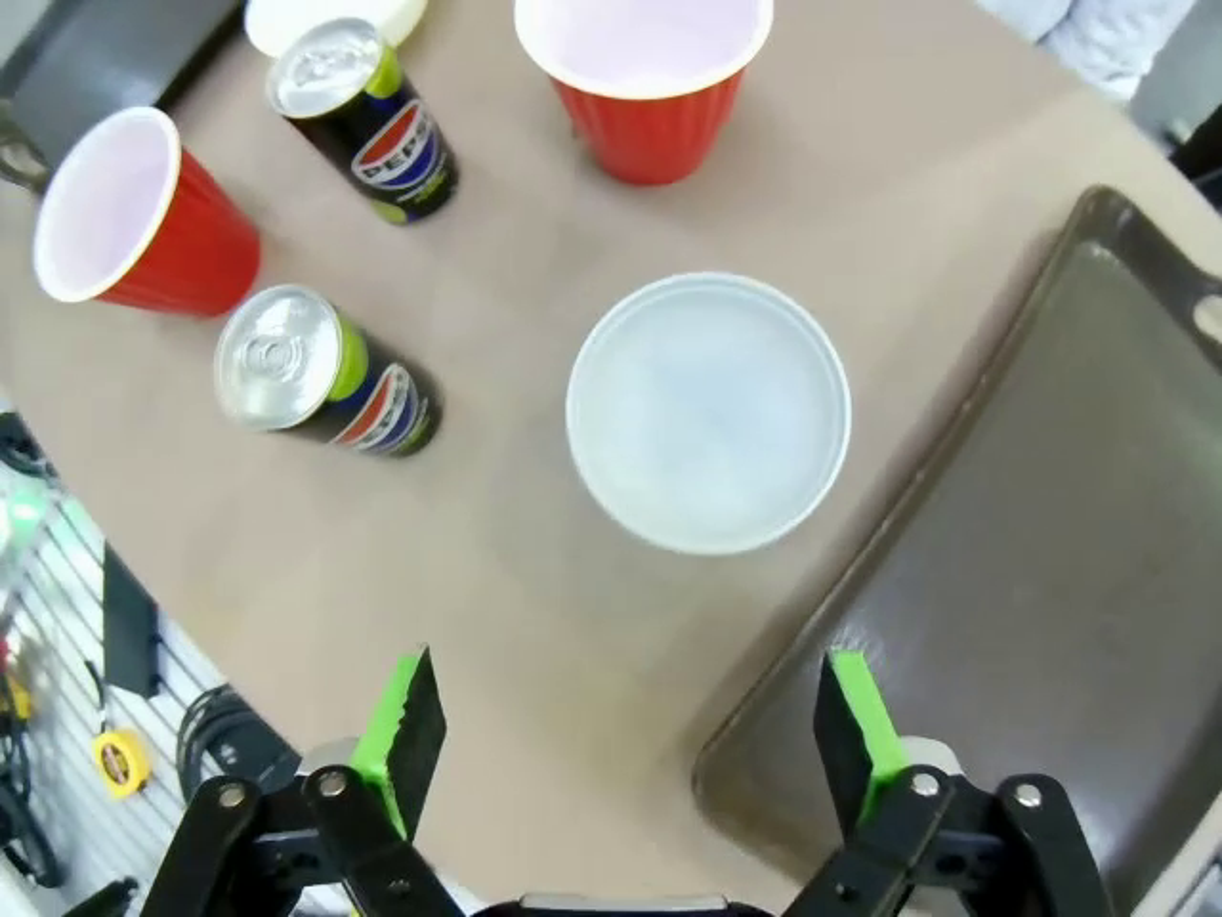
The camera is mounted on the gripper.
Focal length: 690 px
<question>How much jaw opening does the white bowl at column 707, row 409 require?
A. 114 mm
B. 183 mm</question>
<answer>A.</answer>
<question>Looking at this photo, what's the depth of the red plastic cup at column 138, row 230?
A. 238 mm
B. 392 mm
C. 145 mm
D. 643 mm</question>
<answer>A.</answer>
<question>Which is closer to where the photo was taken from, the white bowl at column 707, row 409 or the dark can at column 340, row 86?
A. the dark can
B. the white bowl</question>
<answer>A.</answer>
